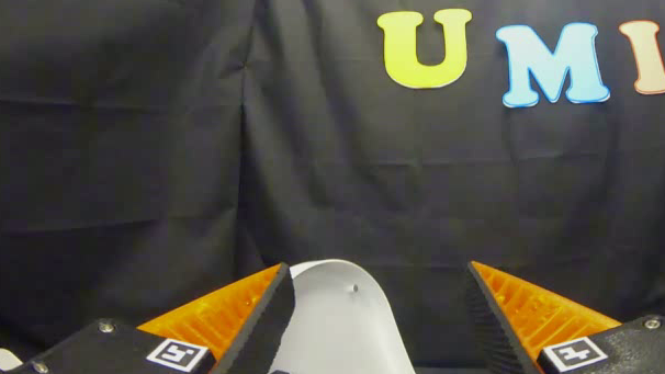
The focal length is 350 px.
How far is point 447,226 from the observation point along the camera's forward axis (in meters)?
1.108

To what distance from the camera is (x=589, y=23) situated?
2.640ft

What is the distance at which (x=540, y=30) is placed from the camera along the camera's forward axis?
881 millimetres

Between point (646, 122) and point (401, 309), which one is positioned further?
point (401, 309)

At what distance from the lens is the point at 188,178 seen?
118.8 cm

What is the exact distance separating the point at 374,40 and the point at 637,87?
0.933m

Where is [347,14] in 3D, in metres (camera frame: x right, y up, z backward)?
(0.036, 0.675, -1.086)

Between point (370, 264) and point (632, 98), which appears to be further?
point (370, 264)

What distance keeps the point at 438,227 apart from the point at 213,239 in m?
0.816

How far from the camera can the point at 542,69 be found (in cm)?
90.7

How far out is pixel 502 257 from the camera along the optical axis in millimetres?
1055

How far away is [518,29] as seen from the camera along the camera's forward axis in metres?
0.910

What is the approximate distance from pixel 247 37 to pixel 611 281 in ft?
5.746

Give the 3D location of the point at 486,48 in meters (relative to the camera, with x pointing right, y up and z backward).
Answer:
(0.488, 0.492, -0.964)

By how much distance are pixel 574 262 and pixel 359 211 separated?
0.773 m

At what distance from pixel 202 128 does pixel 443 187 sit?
2.818 feet

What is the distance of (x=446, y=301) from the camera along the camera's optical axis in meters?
1.160

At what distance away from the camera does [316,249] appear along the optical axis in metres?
1.281

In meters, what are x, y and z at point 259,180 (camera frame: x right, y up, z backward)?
(-0.271, 0.020, -1.304)

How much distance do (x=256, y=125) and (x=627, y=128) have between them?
4.267ft
